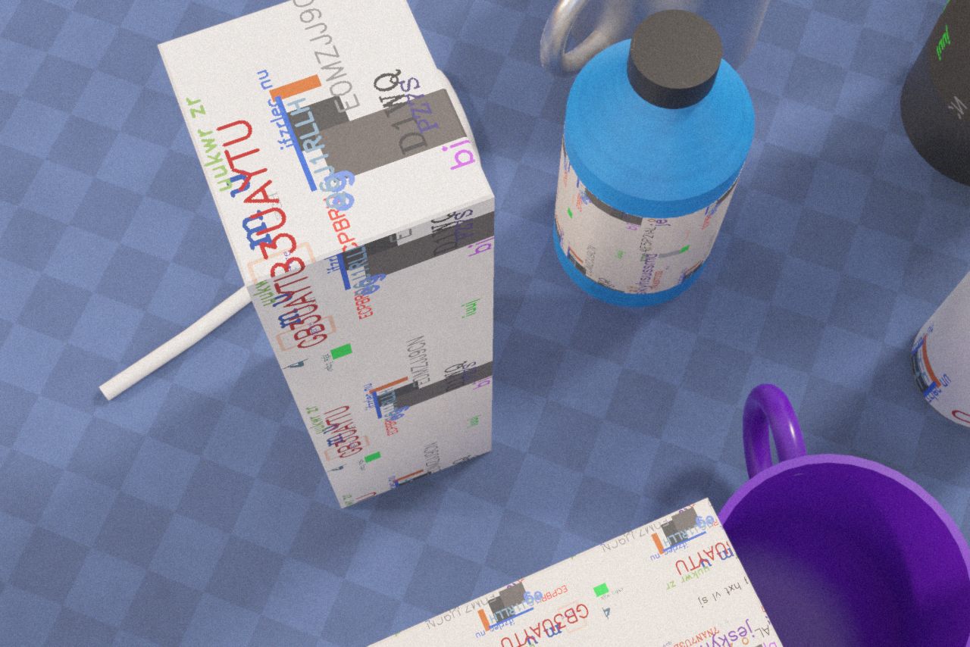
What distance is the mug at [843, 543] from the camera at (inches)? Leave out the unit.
20.5
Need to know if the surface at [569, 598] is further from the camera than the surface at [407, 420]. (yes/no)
no
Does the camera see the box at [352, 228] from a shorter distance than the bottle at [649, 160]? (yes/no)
yes
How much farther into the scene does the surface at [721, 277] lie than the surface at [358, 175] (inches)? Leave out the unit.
9.3
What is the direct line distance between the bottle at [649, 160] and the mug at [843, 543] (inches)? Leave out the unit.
6.8
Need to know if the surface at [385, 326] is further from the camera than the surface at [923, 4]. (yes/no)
no
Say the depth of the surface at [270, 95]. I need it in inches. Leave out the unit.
13.2
